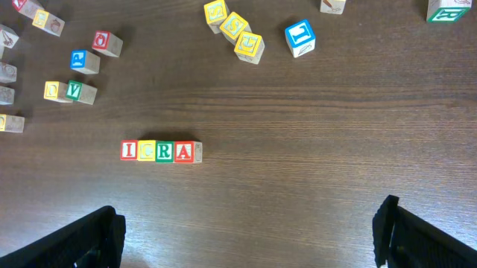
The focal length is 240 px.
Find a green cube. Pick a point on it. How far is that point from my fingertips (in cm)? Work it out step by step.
Where the fingertips would meet: at (235, 222), depth ≈ 9.5 cm
Green cube: at (165, 152), depth ≈ 34.6 cm
Forward = object depth - fingertip depth = 34.6 - 9.5 = 25.1 cm
Right of the fingertips ≈ -10.1 cm
Down from the fingertips ≈ -0.8 cm
Straight-line distance = √(forward² + right² + down²) = √(25.1² + (-10.1)² + (-0.8)²) = 27.1 cm
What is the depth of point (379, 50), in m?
0.312
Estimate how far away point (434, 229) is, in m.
0.071
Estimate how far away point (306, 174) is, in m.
0.322
